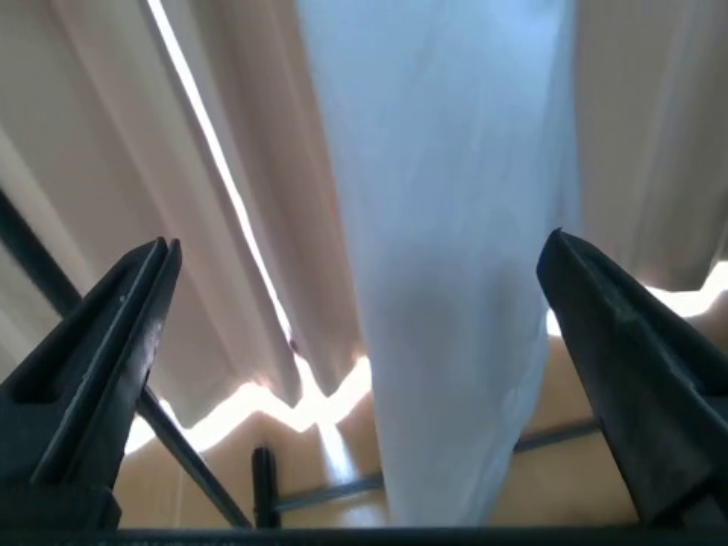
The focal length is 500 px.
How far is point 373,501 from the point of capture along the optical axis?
807 millimetres

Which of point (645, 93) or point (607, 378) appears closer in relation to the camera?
point (607, 378)

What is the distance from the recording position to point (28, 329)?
71.5 cm

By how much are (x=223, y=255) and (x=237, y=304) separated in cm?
9.8

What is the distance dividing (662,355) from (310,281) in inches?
25.60

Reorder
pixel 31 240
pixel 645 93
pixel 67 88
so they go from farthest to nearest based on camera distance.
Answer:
1. pixel 645 93
2. pixel 67 88
3. pixel 31 240

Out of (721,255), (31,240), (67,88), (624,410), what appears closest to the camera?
(624,410)

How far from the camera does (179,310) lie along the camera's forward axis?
767 mm

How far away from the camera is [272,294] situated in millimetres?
752

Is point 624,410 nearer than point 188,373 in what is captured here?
Yes

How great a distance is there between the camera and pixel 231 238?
66.5 cm

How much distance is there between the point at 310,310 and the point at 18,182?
431mm

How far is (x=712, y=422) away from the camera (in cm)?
10.4

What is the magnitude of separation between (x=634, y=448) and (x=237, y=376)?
0.857 m

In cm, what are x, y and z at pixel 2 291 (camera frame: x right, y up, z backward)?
(-51.7, -2.7, -66.2)

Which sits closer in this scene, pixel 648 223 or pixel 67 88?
pixel 67 88

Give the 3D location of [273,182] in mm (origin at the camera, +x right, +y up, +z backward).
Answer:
(-117, 116, -629)

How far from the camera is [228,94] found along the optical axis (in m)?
0.542

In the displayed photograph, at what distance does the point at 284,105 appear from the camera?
0.591 meters

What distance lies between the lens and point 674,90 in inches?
27.43

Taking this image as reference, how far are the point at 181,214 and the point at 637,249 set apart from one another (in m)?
0.749

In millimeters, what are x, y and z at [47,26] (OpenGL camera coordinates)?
(-333, 260, -491)

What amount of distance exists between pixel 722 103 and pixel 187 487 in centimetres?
103.5
